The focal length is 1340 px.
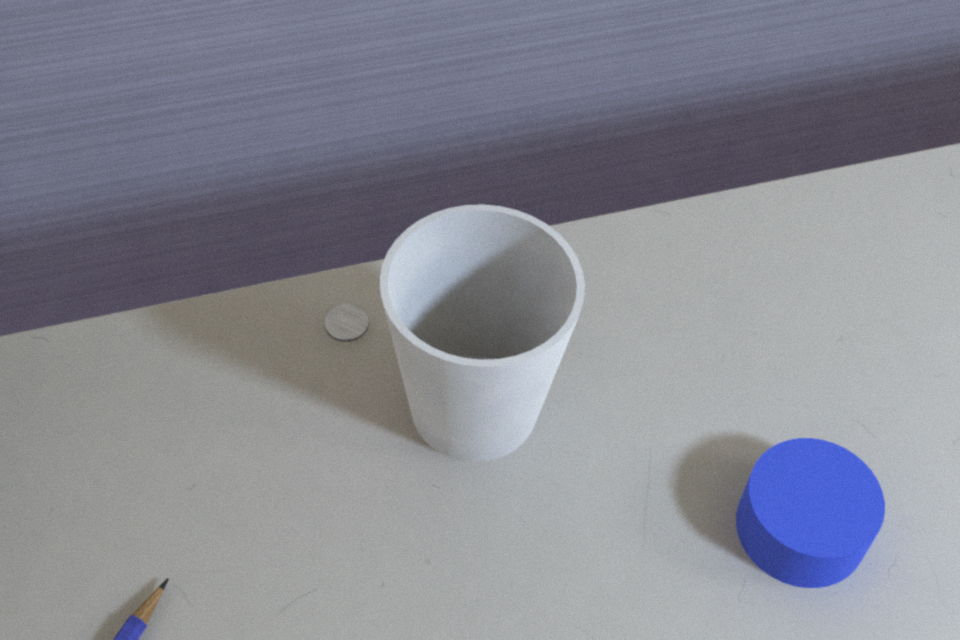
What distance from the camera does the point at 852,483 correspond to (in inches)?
20.65

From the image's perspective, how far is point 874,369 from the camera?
1.936ft

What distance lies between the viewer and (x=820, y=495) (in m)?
0.521

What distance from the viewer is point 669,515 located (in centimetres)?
54.3

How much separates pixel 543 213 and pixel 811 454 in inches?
26.09

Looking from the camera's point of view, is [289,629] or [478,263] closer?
[289,629]

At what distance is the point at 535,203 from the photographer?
1.159 meters

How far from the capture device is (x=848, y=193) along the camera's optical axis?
0.652 metres

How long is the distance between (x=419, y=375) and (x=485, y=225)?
6.8 cm

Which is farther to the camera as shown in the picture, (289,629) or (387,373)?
(387,373)

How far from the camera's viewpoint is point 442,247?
1.740 ft

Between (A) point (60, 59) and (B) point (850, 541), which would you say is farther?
(A) point (60, 59)

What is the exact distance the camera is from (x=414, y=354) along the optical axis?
490 millimetres

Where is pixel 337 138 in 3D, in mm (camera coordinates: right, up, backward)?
(-109, 139, -1027)

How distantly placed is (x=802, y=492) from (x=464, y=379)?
0.143 metres

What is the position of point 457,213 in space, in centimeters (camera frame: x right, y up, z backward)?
(-0.9, 4.1, -52.1)

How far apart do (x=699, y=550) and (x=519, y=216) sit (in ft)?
0.496
